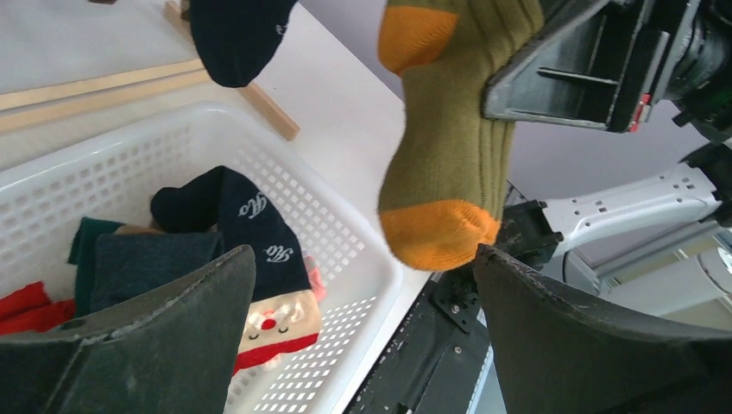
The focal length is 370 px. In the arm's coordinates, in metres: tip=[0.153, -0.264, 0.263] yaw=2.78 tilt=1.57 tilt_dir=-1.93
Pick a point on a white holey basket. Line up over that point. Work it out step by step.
White holey basket: at (97, 180)
Going straight down, the gripper lands at: (221, 390)
Error right in the image ≈ -0.144 m
Error up in the image ≈ 0.121 m
Image right, in the arm's axes = (cos(yaw), sin(yaw)) = (cos(2.78), sin(2.78)) = (-0.935, 0.354)
Image up, in the arm's axes = (-sin(yaw), cos(yaw)) = (-0.354, -0.935)
Move = error right * image right + error up * image up = -0.144 * (-0.935, 0.354) + 0.121 * (-0.354, -0.935) = (0.092, -0.164) m
Target = tip + move = (0.153, -0.264) + (0.092, -0.164) = (0.245, -0.428) m
Distance to move = sqrt(0.092^2 + (-0.164)^2) = 0.188 m
Lined up before moving (within 0.02 m)? 0.188 >= 0.02, so no
